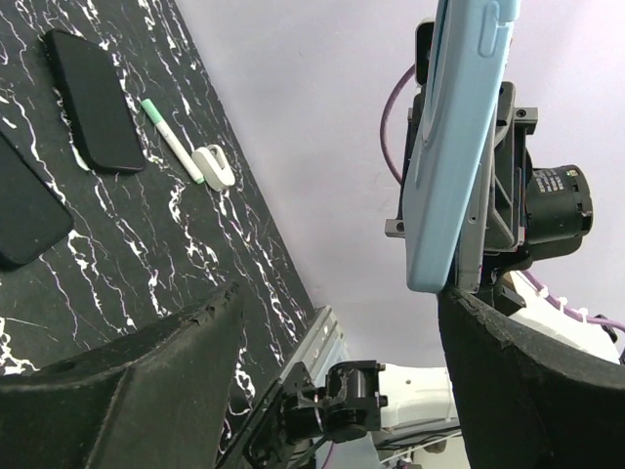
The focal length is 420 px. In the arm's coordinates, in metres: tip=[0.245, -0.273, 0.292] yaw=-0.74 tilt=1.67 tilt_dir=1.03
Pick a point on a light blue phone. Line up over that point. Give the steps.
Light blue phone: pixel (474, 21)
Spot straight below the gripper: (340, 288)
Offset right in the picture ≈ -0.064 m (as if seen from straight overhead; perspective puts the point's pixel right of the landing spot)
Offset up in the picture ≈ -0.001 m
Picture right, in the arm's axes = (cos(yaw), sin(yaw)) = (cos(-0.74), sin(-0.74)) = (0.738, -0.674)
Picture up, in the arm's axes = (-sin(yaw), cos(yaw)) = (0.674, 0.738)
Move = offset right × picture right + offset up × picture up = -0.064 × (0.738, -0.674) + (-0.001) × (0.674, 0.738) = (-0.048, 0.042) m
Target = tip + move = (0.245, -0.273) + (-0.048, 0.042) = (0.197, -0.231) m
Length of the move = √((-0.048)² + 0.042²) = 0.064 m
Already lined up (within 0.02 m)? 0.064 ≥ 0.02, so no
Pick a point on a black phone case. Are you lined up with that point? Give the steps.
Black phone case: pixel (105, 137)
Spot straight below the gripper: (340, 288)
Offset right in the picture ≈ -0.038 m
Offset up in the picture ≈ 0.307 m
Picture right, in the arm's axes = (cos(yaw), sin(yaw)) = (cos(-0.74), sin(-0.74)) = (0.738, -0.674)
Picture up, in the arm's axes = (-sin(yaw), cos(yaw)) = (0.674, 0.738)
Move = offset right × picture right + offset up × picture up = -0.038 × (0.738, -0.674) + 0.307 × (0.674, 0.738) = (0.179, 0.252) m
Target = tip + move = (0.245, -0.273) + (0.179, 0.252) = (0.424, -0.021) m
Length of the move = √(0.179² + 0.252²) = 0.309 m
Lined up (within 0.02 m)? 0.309 ≥ 0.02, so no
